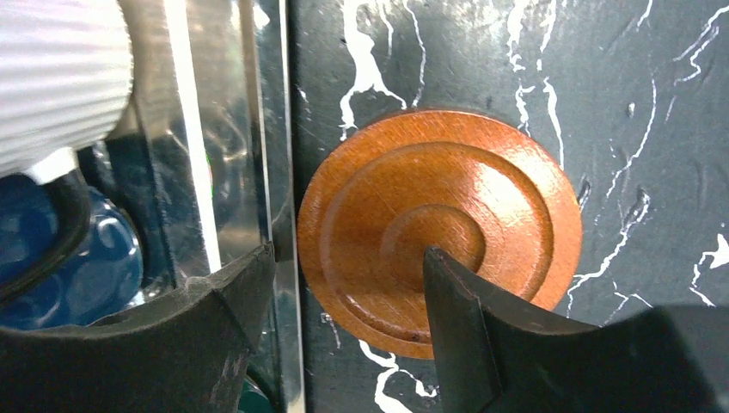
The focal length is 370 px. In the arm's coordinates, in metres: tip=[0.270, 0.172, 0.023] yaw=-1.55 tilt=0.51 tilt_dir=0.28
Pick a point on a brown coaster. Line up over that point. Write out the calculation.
Brown coaster: pixel (438, 178)
Where the gripper would land: (346, 250)
Error right in the picture ≈ 0.035 m
Error up in the picture ≈ 0.032 m
Picture right, in the arm's axes = (cos(yaw), sin(yaw)) = (cos(-1.55), sin(-1.55)) = (0.021, -1.000)
Picture up, in the arm's axes = (-sin(yaw), cos(yaw)) = (1.000, 0.021)
Move = error right * picture right + error up * picture up = 0.035 * (0.021, -1.000) + 0.032 * (1.000, 0.021) = (0.033, -0.034) m
Target = tip + move = (0.270, 0.172) + (0.033, -0.034) = (0.303, 0.138) m
Distance to move = sqrt(0.033^2 + (-0.034)^2) = 0.047 m
Already lined up (within 0.02 m)? 0.047 >= 0.02, so no
